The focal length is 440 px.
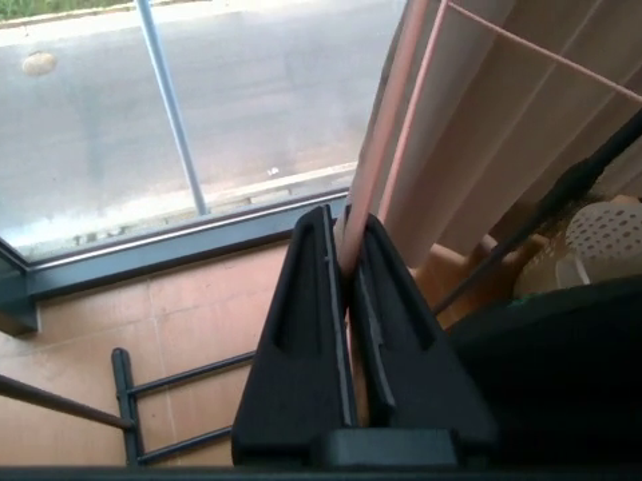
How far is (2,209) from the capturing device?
1045 mm

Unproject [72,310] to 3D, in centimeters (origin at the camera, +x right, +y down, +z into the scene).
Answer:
(-70.1, 19.8, 120.2)

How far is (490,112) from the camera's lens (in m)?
0.771

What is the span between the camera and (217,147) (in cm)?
111.8

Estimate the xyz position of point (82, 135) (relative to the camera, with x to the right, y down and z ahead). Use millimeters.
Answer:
(-526, -231, 940)

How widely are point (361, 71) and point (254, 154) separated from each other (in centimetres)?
35.5

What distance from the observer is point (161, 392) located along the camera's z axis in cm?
112.1

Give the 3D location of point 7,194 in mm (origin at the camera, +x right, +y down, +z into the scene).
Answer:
(-751, -111, 1012)

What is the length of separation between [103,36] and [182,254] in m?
0.654

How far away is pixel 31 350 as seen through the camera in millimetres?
1136

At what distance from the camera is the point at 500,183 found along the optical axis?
1.031m

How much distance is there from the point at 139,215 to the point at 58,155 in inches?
12.36

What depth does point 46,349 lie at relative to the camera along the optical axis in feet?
3.744

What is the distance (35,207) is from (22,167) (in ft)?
0.499

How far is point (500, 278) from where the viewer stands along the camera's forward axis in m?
1.388

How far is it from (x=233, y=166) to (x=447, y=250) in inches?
28.18

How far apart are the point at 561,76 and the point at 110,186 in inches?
40.48

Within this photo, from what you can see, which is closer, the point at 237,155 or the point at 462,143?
the point at 462,143

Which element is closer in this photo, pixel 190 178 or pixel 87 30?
pixel 87 30

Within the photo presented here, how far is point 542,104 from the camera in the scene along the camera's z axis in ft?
2.681

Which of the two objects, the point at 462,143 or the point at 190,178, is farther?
the point at 190,178
